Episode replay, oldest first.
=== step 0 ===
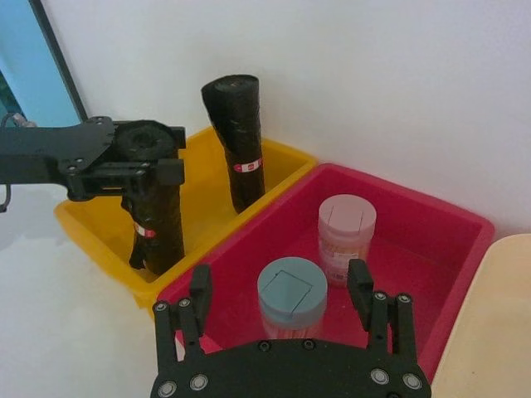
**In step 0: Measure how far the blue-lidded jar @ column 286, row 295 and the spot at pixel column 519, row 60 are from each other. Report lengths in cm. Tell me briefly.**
Roughly 21.7 centimeters in a straight line.

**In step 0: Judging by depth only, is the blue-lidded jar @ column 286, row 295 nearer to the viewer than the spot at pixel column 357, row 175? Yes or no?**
yes

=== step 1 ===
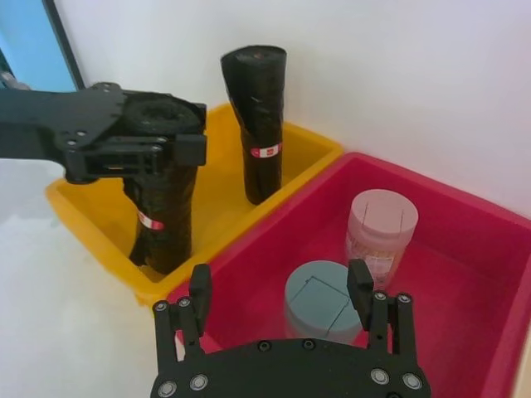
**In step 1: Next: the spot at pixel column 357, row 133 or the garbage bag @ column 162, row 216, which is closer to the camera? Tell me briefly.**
I'd say the garbage bag @ column 162, row 216.

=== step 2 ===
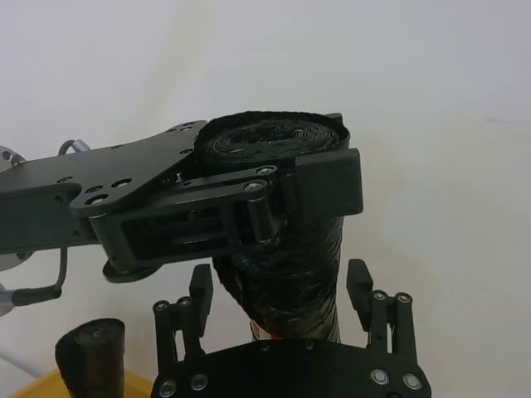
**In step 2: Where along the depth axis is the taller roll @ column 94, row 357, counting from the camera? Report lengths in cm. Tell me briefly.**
Roughly 28.8 centimeters from the viewpoint.

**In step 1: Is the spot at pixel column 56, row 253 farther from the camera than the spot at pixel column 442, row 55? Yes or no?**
yes

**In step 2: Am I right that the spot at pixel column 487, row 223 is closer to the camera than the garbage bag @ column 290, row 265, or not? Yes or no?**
no

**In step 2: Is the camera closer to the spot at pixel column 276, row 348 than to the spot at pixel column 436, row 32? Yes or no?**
yes

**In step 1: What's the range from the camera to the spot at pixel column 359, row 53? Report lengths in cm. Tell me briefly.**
About 27.8 centimeters.

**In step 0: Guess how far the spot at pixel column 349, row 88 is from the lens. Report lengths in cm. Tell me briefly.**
The spot at pixel column 349, row 88 sits about 30.6 centimeters away.

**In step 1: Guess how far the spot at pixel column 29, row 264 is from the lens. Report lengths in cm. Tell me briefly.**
Somewhere near 31.5 centimeters.

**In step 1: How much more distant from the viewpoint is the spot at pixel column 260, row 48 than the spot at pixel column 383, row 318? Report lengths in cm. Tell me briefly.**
By about 14.6 centimeters.

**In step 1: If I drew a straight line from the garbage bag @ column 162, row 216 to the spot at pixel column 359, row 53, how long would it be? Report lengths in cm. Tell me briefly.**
roughly 21.2 centimeters

